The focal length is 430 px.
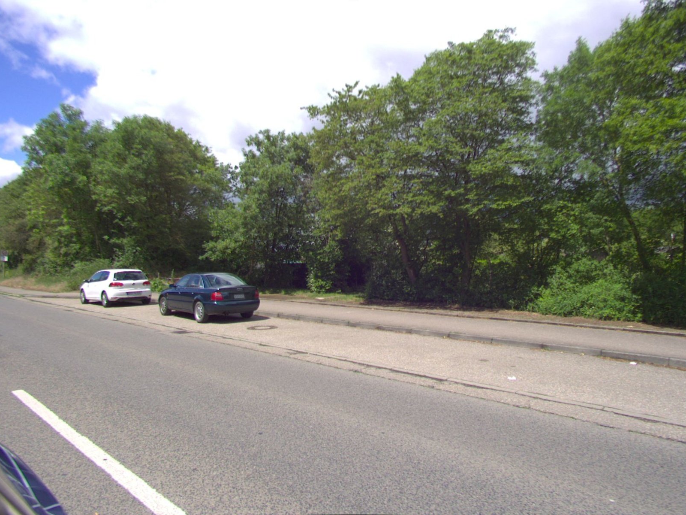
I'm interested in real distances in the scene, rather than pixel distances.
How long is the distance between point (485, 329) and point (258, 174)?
69.2 feet

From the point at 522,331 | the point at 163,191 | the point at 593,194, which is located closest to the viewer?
the point at 522,331

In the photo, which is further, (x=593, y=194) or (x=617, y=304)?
(x=593, y=194)

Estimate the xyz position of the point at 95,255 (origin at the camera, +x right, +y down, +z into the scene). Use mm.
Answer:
(-16789, -130, 29659)

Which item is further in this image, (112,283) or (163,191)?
(163,191)

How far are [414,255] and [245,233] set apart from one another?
429 inches

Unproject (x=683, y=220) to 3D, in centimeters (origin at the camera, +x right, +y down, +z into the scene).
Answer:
(1360, -144, 1664)

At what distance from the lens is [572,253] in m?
16.7

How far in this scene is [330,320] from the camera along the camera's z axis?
1195cm

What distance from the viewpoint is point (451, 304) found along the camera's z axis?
2002 cm

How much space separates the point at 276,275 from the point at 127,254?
9846mm

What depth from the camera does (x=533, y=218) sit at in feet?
60.3

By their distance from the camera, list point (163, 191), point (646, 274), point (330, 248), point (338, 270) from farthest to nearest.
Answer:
1. point (163, 191)
2. point (338, 270)
3. point (330, 248)
4. point (646, 274)

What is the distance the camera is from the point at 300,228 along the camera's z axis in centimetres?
2894

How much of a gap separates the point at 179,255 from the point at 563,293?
24.7m

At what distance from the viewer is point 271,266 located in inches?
1218

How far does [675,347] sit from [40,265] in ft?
135

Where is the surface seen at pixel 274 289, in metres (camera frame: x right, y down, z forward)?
(-4.89, 2.24, 30.85)

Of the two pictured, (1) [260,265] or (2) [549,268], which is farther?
(1) [260,265]

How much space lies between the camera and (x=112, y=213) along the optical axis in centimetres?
3125

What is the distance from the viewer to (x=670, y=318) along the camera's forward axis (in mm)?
13921

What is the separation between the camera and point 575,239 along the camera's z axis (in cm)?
1685

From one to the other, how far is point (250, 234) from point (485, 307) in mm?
15283
